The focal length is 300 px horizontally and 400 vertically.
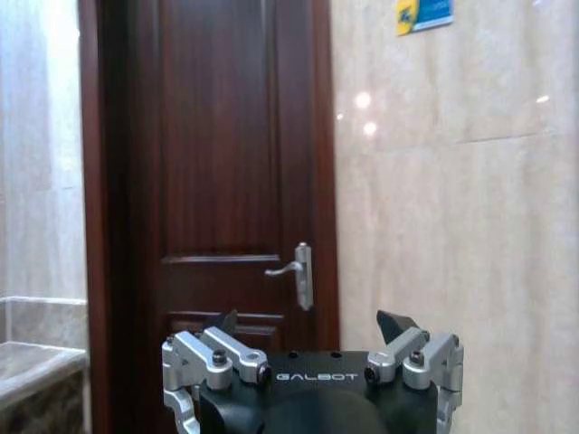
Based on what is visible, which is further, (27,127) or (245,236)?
(27,127)

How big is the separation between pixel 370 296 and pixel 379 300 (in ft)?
0.076

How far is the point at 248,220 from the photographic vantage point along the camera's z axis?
36.88 inches

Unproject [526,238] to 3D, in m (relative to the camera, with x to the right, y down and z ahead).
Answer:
(0.522, 0.028, 0.649)

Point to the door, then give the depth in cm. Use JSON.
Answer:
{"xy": [226, 164], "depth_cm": 95.5}

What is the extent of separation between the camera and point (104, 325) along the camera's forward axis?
0.955m

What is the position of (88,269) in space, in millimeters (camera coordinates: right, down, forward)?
(-667, 120, 965)

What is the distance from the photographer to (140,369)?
1.048 m

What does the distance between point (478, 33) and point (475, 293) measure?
0.449 meters

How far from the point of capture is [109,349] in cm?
96.8

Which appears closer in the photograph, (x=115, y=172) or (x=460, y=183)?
(x=460, y=183)

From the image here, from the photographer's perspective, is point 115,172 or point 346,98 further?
point 115,172

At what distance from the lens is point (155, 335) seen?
1.035m

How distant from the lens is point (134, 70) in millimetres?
1050

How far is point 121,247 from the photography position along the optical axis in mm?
1017

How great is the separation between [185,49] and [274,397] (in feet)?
3.501

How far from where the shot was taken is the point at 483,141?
66.7 cm

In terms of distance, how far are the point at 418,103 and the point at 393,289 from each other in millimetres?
343
